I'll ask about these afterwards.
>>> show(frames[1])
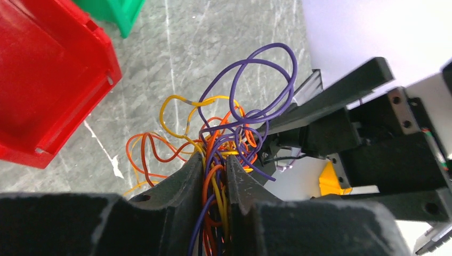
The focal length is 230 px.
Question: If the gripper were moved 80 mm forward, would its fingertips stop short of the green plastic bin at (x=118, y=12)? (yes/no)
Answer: yes

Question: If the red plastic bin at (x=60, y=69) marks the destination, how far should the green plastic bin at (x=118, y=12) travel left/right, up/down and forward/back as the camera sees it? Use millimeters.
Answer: left by 70 mm, down by 49 mm, forward by 20 mm

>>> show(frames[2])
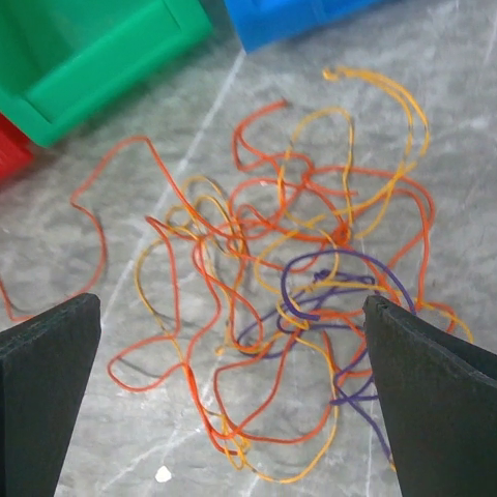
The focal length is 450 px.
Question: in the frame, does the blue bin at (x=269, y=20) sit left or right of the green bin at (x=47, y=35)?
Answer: right

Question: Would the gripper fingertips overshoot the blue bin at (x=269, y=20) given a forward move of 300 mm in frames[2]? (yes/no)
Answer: yes

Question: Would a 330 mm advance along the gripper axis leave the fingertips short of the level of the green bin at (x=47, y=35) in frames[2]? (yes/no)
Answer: no

